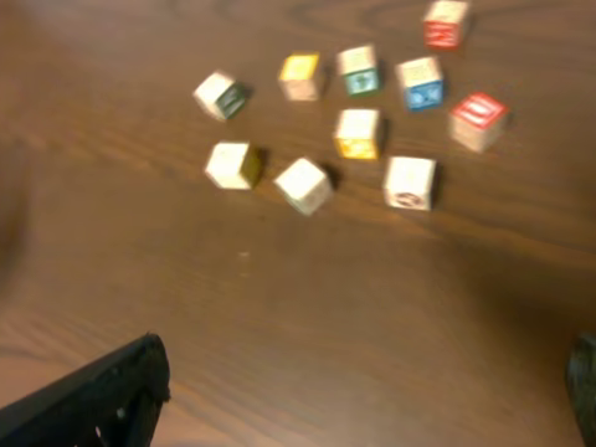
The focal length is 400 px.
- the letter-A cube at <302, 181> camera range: 318 millimeters
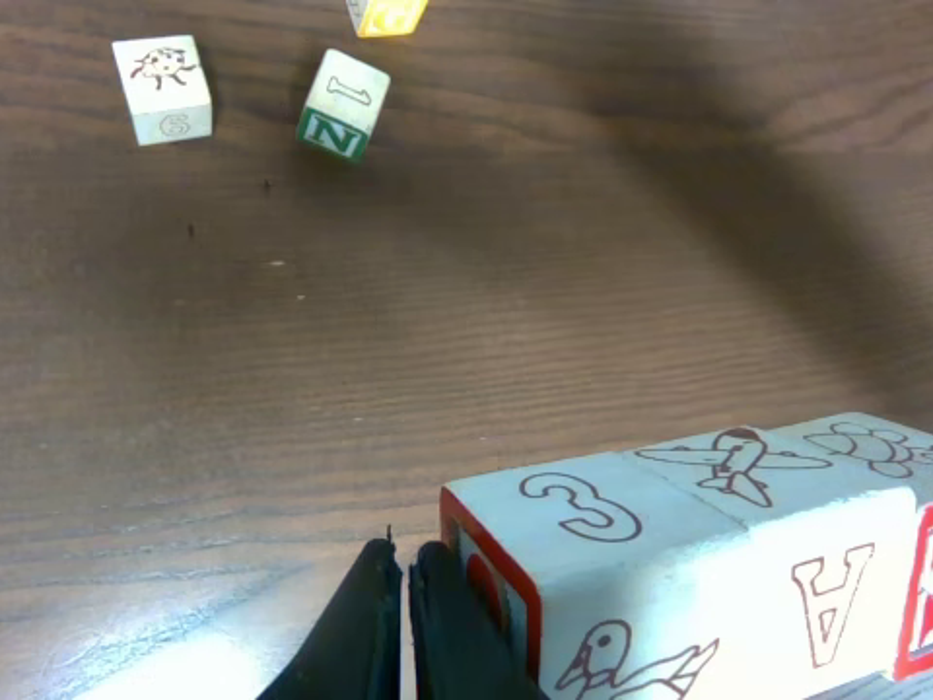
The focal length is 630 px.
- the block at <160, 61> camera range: 241 millimeters
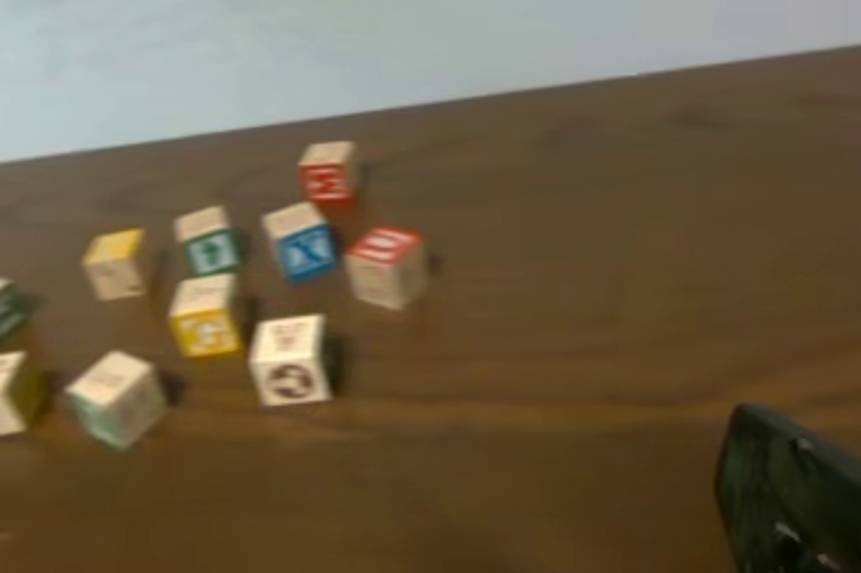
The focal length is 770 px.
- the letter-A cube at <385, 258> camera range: 390 millimeters
